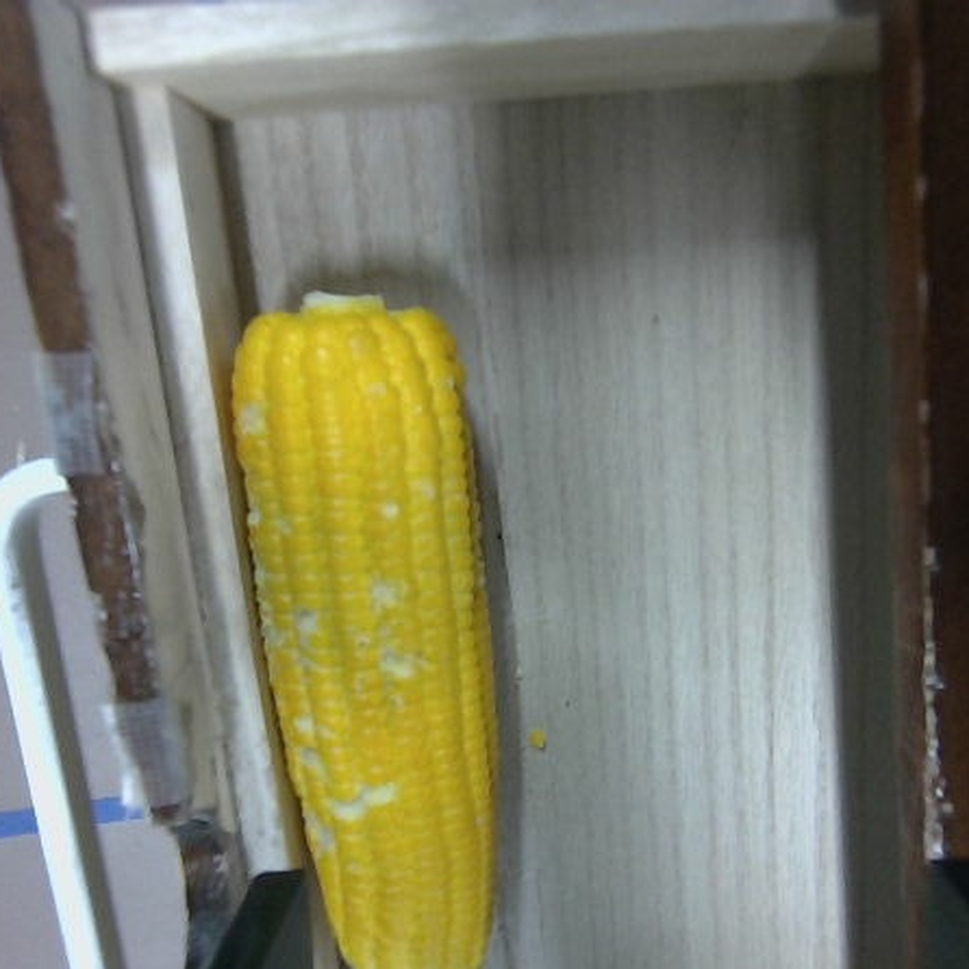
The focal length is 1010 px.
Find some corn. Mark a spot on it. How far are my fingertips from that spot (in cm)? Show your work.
Where the fingertips would meet: at (609, 886), depth: about 16.0 cm
Corn: at (355, 450), depth: about 20.6 cm
Forward = object depth - fingertip depth = 20.6 - 16.0 = 4.6 cm
Right of the fingertips: about -4.8 cm
Down from the fingertips: about -7.3 cm
Straight-line distance = sqrt(forward^2 + right^2 + down^2) = sqrt(4.6^2 + (-4.8)^2 + (-7.3)^2) = 9.9 cm
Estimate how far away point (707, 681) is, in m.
0.27
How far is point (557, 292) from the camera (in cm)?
25.1
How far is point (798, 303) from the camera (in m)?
0.25
